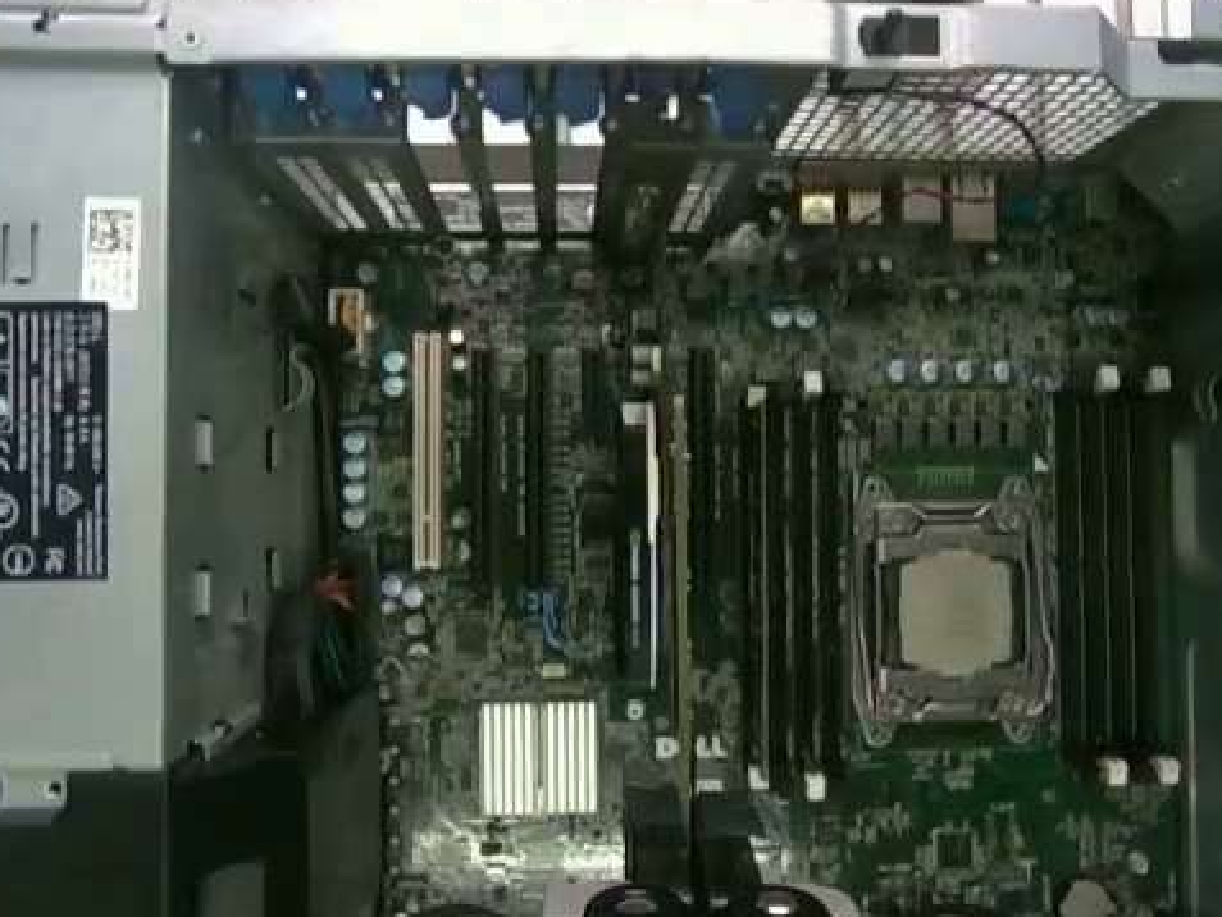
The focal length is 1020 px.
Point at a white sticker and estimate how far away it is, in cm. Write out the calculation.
Position in the image: (108, 216)
Edges: (111, 198), (111, 306)
Apparent size = 306 - 198 = 108 px
True size ~ 2.5 cm
Distance = focal length * true size / apparent size = 1020 * 2.5 / 108 = 23.6 cm
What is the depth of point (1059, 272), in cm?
39.6
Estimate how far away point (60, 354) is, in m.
0.232
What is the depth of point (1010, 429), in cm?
38.7
